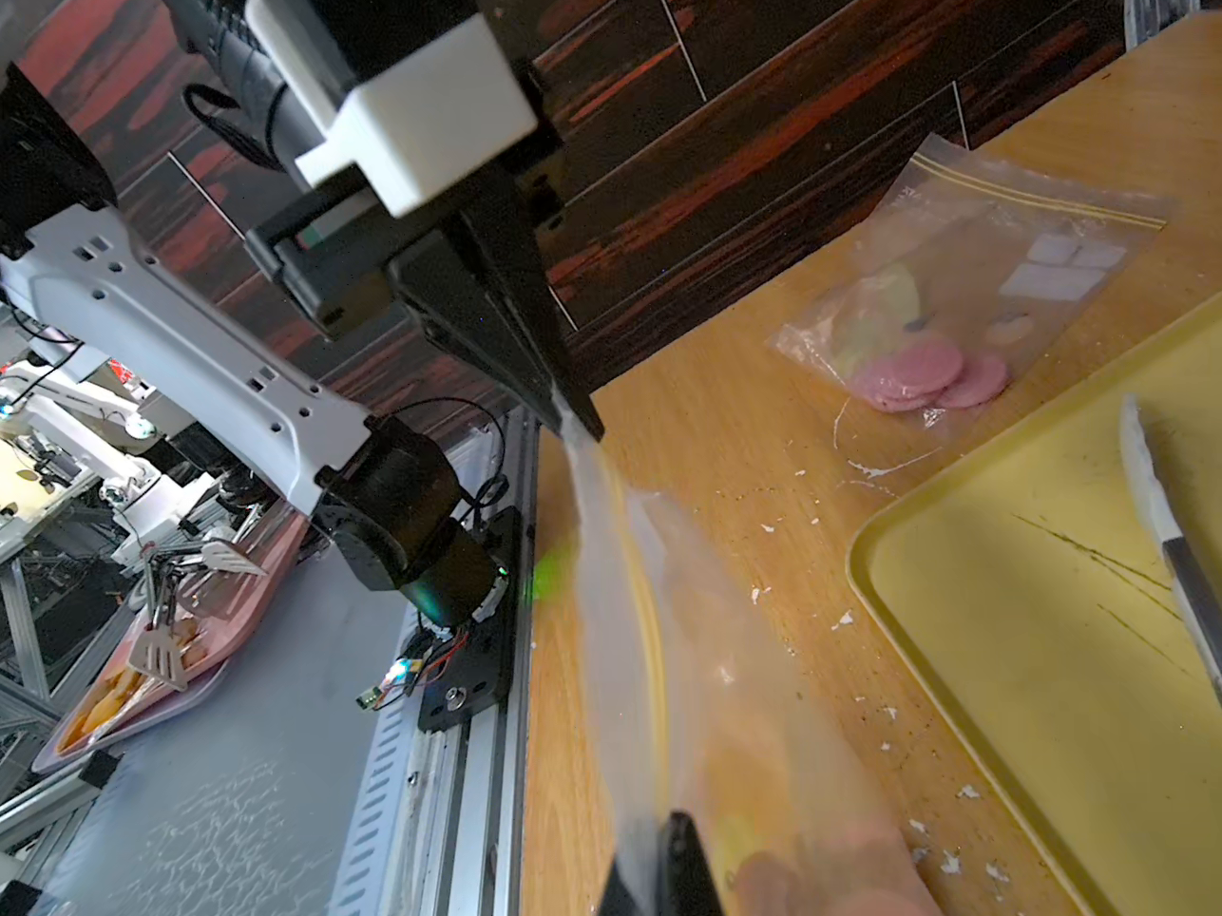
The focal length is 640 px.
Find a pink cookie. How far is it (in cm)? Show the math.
Pixel: (978, 386)
Edges: (954, 409), (1000, 358)
Apparent size = sqrt((1000 - 954)^2 + (409 - 358)^2) = 69 px
Actual size ≈ 4.2 cm
Distance = focal length * actual size / apparent size = 640 * 4.2 / 69 = 39.0 cm
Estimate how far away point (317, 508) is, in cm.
41.0
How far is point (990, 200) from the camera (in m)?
0.473
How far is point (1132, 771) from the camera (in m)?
0.219
